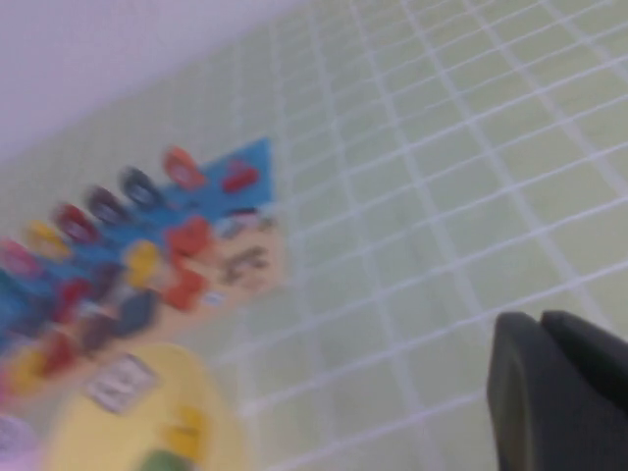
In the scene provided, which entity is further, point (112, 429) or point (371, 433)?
point (112, 429)

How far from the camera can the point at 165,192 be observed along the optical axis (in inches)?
21.14

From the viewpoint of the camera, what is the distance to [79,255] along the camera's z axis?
0.541 m

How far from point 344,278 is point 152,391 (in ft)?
0.437

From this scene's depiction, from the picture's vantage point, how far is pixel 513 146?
0.366 metres

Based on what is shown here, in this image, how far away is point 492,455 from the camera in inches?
9.75

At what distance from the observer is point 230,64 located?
682mm

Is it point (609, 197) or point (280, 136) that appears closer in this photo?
point (609, 197)

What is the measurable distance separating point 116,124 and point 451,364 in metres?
0.567

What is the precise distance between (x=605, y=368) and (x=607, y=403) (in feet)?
0.037

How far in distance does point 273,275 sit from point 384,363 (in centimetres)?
11.6

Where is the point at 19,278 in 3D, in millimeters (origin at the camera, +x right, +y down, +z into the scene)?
(-274, 34, 572)

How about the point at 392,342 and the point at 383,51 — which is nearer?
the point at 392,342

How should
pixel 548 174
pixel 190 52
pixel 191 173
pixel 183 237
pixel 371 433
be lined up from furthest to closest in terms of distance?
pixel 190 52 > pixel 191 173 > pixel 183 237 > pixel 548 174 > pixel 371 433

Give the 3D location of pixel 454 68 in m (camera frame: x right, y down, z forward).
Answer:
(0.114, -0.134, 0.458)

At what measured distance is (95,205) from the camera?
52.8cm

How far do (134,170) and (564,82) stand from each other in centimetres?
34.3

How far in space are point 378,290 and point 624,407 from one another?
0.259 metres

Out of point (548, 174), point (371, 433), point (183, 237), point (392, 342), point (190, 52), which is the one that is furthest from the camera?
point (190, 52)

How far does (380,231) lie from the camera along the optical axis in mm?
373

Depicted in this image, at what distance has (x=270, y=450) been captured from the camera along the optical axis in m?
0.309

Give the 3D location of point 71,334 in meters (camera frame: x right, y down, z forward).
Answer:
(-0.184, 0.072, 0.467)

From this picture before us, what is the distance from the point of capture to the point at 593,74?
1.246 ft
